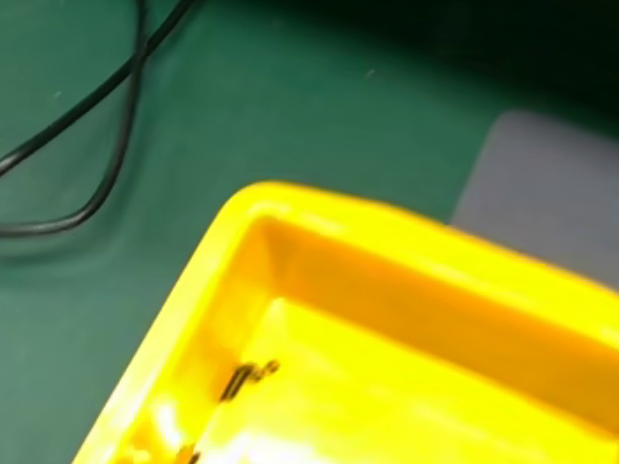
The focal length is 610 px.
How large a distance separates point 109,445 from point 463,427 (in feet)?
0.335

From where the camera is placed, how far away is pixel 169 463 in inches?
6.59

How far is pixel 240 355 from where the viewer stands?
19.0 cm

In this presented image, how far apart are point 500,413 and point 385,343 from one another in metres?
0.040

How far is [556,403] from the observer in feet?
0.586

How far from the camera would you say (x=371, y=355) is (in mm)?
191

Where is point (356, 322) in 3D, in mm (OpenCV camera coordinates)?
(15, 29, 192)

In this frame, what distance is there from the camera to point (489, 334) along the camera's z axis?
167mm

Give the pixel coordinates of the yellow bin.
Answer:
(444, 253)

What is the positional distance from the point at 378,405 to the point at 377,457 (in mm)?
16

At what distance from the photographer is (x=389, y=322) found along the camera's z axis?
185 mm

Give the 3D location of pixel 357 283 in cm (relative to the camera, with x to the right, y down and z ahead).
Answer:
(1.4, 1.5, 17.5)

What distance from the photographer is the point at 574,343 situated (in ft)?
0.506

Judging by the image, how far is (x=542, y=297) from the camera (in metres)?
0.153

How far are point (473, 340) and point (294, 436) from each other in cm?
6.1
